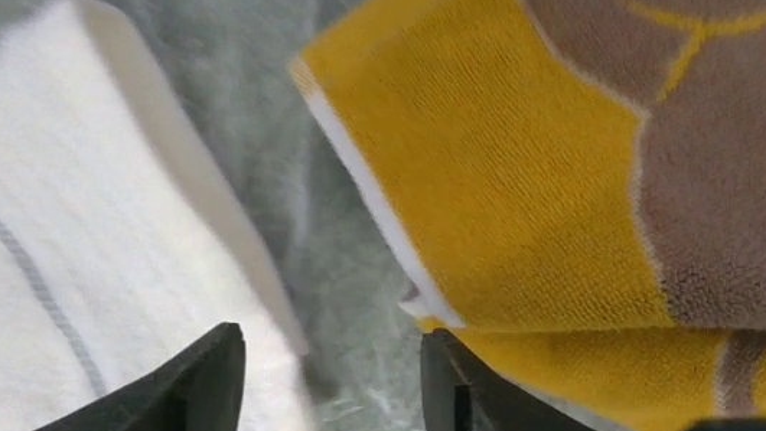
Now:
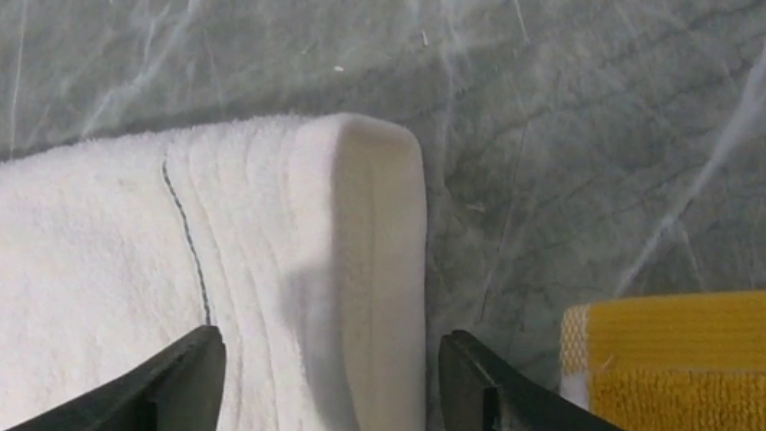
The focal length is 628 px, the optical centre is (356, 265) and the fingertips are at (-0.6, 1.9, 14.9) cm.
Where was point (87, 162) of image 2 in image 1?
out of view
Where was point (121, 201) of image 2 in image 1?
out of view
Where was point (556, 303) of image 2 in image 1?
[278, 72]
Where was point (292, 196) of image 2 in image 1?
[74, 93]
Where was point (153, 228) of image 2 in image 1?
out of view
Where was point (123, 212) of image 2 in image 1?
out of view
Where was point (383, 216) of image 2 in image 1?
[141, 85]
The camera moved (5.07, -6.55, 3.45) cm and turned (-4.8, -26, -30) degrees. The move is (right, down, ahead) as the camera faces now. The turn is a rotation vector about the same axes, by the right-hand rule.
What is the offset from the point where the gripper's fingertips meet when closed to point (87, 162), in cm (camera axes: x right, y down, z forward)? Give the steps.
Match in image 1: out of view, so can't triangulate
Estimated depth ~ 21.3 cm
Right of the camera = (x - centre x) * depth / focal length = (87 - 356) * 21.3 / 628 = -9.1 cm
Down from the camera = (y - centre y) * depth / focal length = (162 - 265) * 21.3 / 628 = -3.5 cm
Offset = (right, down, depth) - fingertips = (-9.1, -3.5, 21.3) - (-0.6, 1.9, 14.9) = (-8.5, -5.4, 6.4) cm
Between the fingers? no
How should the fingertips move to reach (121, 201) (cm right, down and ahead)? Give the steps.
Match in image 1: out of view, so can't triangulate
Estimated depth ~ 20.3 cm
Right of the camera = (x - centre x) * depth / focal length = (121 - 356) * 20.3 / 628 = -7.6 cm
Down from the camera = (y - centre y) * depth / focal length = (201 - 265) * 20.3 / 628 = -2.1 cm
Offset = (right, down, depth) - fingertips = (-7.6, -2.1, 20.3) - (-0.6, 1.9, 14.9) = (-7.0, -4.0, 5.4) cm
Between the fingers? no
